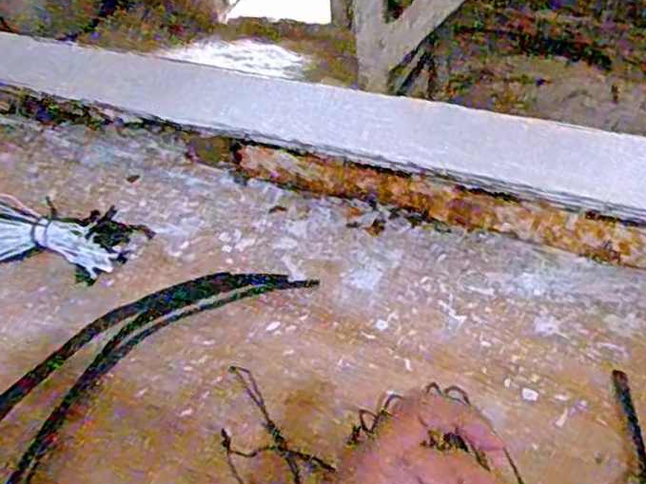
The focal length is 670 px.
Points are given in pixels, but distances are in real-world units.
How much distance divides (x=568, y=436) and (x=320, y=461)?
16.4cm

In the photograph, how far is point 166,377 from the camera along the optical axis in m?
0.514

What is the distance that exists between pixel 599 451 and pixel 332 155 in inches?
12.98

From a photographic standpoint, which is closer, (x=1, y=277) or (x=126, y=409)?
(x=126, y=409)

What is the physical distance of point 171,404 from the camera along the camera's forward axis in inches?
19.56

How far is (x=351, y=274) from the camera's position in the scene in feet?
1.920

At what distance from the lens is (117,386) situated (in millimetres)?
509

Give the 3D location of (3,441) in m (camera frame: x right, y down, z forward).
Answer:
(-0.219, 0.135, 0.482)

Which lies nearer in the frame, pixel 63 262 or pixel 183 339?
pixel 183 339

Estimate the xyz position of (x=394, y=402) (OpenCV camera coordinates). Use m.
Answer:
(0.051, 0.111, 0.484)

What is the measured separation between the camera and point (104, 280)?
0.590 metres

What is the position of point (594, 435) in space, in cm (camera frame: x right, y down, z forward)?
(17.9, 12.6, 45.2)

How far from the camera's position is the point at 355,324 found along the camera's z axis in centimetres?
54.3

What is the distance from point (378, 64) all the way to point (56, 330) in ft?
4.047

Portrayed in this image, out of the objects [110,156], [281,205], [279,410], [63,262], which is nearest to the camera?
[279,410]

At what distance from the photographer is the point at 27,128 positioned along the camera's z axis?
786 millimetres

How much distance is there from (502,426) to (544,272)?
159 mm

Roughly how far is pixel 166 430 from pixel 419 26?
129.6 centimetres

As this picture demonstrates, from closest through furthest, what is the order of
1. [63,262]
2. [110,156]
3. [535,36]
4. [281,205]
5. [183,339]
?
[183,339]
[63,262]
[281,205]
[110,156]
[535,36]

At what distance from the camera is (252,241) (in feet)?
2.048

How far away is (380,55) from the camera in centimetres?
162.4

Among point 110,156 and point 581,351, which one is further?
point 110,156

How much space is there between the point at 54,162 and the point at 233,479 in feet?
1.510
